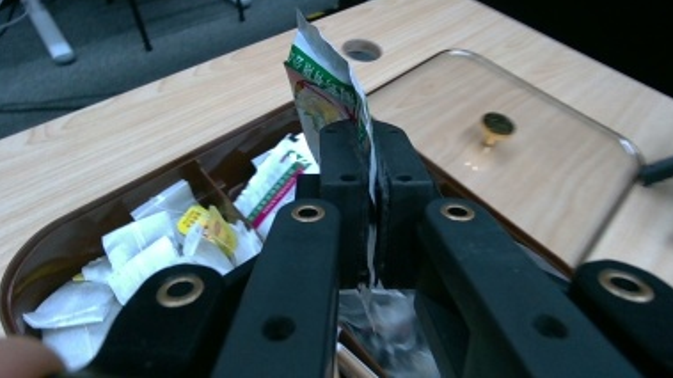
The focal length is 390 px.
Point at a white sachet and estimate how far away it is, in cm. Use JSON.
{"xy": [77, 306], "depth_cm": 21.2}
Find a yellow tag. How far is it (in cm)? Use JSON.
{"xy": [197, 213], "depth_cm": 27.0}
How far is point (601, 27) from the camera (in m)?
0.814
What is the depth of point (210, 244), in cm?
23.9
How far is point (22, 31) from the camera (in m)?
1.537
